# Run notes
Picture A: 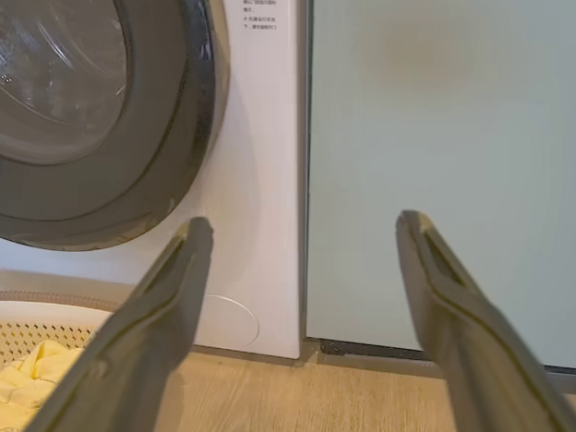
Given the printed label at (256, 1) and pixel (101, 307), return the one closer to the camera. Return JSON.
{"result": "printed label at (256, 1)"}

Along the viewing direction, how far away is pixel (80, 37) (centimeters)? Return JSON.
{"result_cm": 43.2}

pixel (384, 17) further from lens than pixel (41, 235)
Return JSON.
{"result": false}

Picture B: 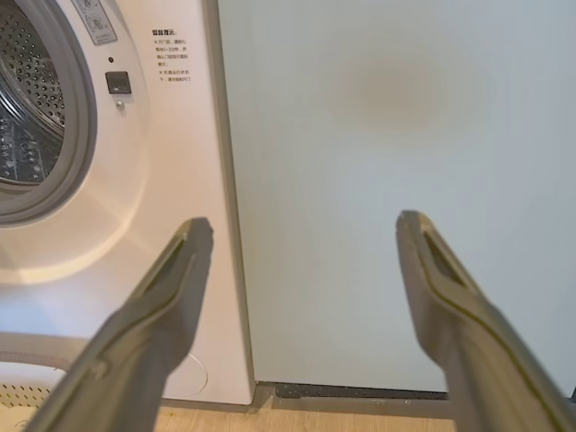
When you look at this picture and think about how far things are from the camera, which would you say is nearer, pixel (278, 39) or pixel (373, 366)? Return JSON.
{"result": "pixel (278, 39)"}

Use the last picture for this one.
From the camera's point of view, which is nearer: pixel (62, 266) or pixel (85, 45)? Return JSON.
{"result": "pixel (85, 45)"}

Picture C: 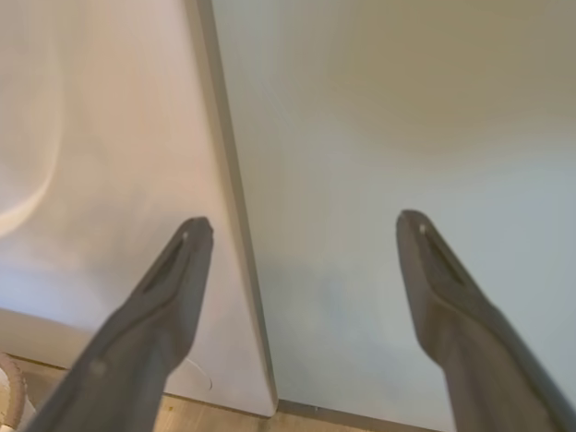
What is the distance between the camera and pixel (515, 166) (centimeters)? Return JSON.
{"result_cm": 19.5}

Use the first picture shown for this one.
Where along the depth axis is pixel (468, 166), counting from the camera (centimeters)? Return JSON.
{"result_cm": 42.8}

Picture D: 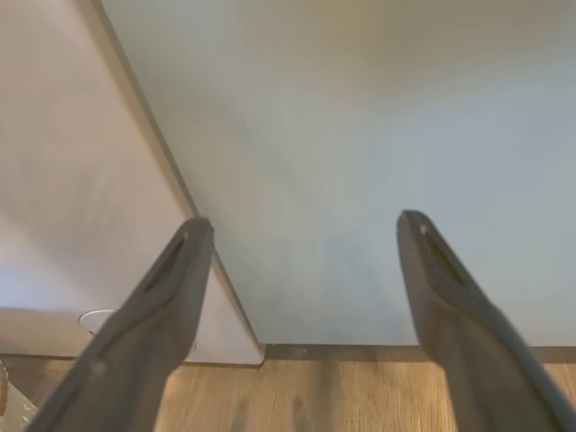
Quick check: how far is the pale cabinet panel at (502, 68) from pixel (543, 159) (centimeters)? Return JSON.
{"result_cm": 6.4}

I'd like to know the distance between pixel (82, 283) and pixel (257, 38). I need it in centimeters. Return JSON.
{"result_cm": 27.2}

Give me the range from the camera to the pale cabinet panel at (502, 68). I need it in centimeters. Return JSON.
{"result_cm": 18.9}

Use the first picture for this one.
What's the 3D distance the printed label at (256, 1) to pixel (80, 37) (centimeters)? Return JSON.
{"result_cm": 19.0}

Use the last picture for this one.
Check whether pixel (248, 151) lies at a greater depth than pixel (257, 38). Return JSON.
{"result": true}

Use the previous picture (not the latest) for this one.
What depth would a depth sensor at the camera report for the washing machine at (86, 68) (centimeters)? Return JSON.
{"result_cm": 21.0}

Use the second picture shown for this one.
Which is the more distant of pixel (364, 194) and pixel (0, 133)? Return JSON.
{"result": "pixel (0, 133)"}

